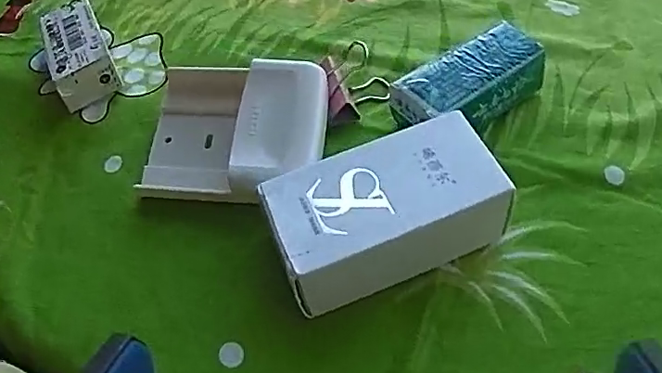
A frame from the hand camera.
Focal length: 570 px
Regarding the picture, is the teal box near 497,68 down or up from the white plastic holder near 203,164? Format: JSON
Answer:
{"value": "up"}
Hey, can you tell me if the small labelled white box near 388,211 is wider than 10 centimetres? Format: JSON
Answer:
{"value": false}
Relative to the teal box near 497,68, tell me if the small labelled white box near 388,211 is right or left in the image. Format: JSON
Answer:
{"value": "left"}
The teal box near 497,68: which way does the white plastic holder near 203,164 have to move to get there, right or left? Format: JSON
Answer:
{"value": "right"}
